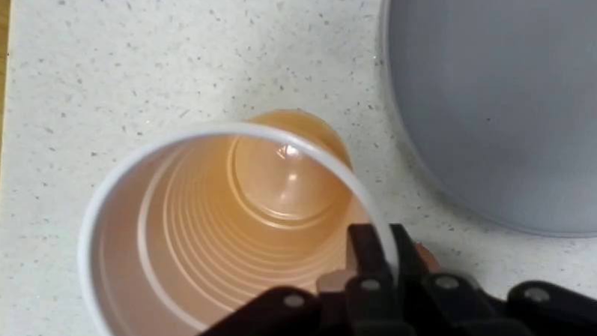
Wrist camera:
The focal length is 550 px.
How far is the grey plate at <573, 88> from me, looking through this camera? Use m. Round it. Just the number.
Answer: 0.31
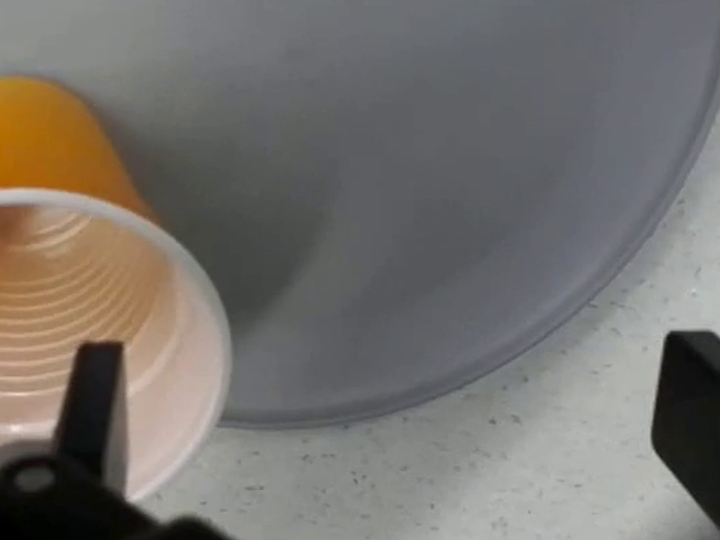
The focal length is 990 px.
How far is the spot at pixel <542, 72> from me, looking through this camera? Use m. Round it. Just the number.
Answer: 0.33
